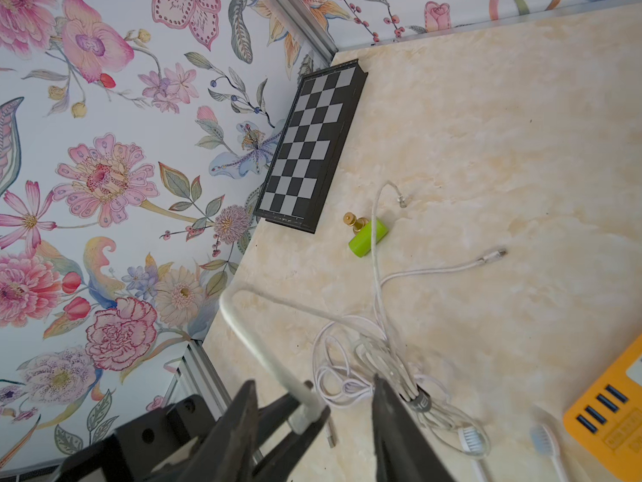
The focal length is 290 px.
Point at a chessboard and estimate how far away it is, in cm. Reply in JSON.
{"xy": [308, 153], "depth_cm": 55.7}
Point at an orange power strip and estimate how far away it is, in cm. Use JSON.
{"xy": [631, 393], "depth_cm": 21.9}
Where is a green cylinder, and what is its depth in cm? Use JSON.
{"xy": [359, 244], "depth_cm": 42.9}
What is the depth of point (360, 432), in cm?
37.1
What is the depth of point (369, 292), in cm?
42.2
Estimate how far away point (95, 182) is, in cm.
49.9
